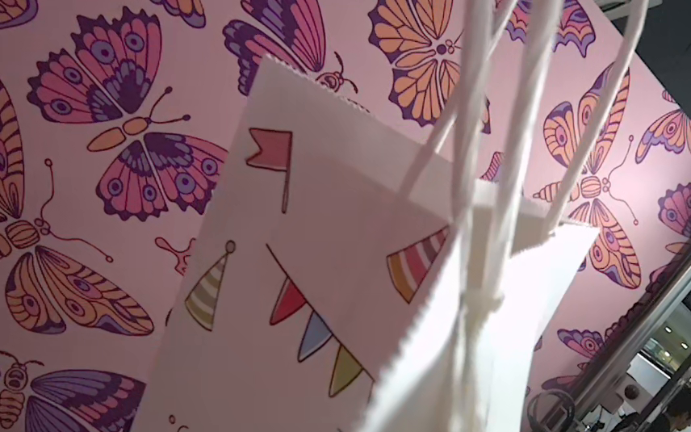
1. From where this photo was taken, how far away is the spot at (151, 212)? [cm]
About 74 centimeters.
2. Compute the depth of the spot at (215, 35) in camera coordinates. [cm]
About 71 centimeters.
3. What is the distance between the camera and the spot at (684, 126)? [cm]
About 73 centimeters.
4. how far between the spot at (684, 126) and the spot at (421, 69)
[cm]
About 39 centimeters.
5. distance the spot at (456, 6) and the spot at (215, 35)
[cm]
About 29 centimeters.
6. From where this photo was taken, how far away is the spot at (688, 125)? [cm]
About 73 centimeters.
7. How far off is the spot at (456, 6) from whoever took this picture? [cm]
About 71 centimeters.
